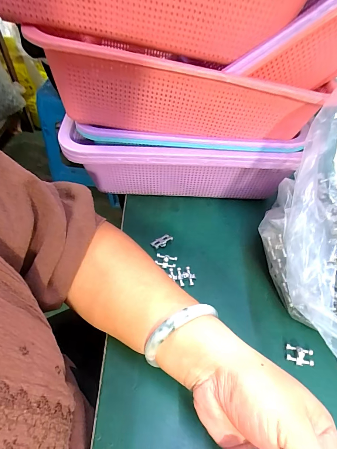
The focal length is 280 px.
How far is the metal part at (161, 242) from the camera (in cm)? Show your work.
Opposite edges: (151, 246), (172, 237)
True span ≈ 2.8 cm
Apparent span = sqrt((172 - 151)^2 + (246 - 237)^2) = 23 px
Distance from the camera = focal length * true span / apparent span = 280 * 2.8 / 23 = 34.1 cm
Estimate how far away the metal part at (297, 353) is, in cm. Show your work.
Opposite edges: (284, 353), (314, 361)
True span ≈ 2.9 cm
Apparent span = sqrt((314 - 284)^2 + (361 - 353)^2) = 31 px
Distance from the camera = focal length * true span / apparent span = 280 * 2.9 / 31 = 26.2 cm
